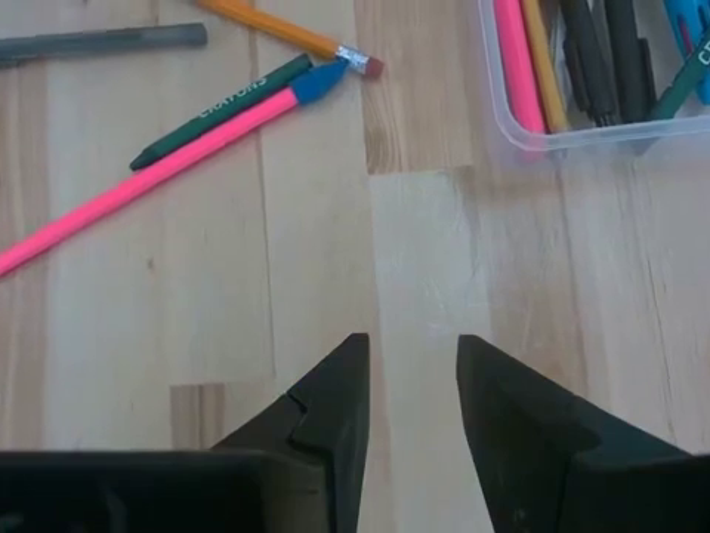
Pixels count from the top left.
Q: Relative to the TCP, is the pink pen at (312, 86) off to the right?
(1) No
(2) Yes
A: 1
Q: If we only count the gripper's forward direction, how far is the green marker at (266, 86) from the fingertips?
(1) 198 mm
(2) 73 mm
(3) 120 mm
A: 3
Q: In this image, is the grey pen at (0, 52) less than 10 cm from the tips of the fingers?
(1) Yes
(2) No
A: 2
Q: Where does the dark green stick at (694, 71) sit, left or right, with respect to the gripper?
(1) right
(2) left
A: 1
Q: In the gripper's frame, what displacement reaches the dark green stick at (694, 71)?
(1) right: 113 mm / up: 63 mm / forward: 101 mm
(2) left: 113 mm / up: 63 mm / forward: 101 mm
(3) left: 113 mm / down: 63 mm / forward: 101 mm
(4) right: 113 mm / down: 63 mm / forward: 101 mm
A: 1
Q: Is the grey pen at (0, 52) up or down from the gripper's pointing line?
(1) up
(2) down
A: 1
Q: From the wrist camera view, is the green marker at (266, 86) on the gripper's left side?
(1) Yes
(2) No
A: 1
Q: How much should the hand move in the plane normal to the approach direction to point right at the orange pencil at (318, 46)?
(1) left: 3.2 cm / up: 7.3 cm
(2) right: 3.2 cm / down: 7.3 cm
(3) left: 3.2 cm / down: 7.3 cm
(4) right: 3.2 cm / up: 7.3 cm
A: 1
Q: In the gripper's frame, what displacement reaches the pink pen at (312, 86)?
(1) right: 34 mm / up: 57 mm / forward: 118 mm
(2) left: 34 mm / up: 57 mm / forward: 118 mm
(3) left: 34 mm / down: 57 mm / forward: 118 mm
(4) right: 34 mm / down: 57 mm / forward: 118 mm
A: 2
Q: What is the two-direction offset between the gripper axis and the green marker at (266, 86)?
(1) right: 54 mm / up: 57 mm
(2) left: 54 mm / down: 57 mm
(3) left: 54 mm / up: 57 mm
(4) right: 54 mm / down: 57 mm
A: 3
